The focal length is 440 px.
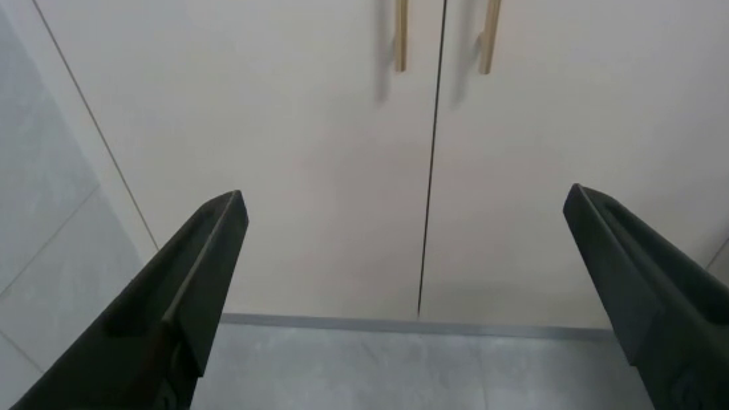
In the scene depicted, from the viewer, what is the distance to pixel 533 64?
44.2 centimetres

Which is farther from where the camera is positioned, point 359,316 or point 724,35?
point 359,316

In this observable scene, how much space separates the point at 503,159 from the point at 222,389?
0.664 metres

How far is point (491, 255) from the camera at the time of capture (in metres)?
0.643

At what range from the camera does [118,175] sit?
1.867 feet

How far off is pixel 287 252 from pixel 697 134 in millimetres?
555

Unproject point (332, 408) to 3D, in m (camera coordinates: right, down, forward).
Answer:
(-0.058, 0.375, 0.779)

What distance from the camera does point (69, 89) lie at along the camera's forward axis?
1.612ft

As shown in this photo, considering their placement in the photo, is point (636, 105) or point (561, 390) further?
point (561, 390)

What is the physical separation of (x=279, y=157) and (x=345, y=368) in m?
0.485

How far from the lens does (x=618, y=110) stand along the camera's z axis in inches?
18.54

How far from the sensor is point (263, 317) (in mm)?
891

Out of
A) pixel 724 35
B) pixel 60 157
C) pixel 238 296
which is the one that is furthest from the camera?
pixel 238 296

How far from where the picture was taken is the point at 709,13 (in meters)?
0.400

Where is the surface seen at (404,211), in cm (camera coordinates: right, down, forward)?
(5.6, 0.9, 59.1)

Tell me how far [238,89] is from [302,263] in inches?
11.57

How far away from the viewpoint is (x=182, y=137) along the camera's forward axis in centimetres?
52.5

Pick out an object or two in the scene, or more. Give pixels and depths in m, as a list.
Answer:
- cabinet doors (349, 177): 0.555 m
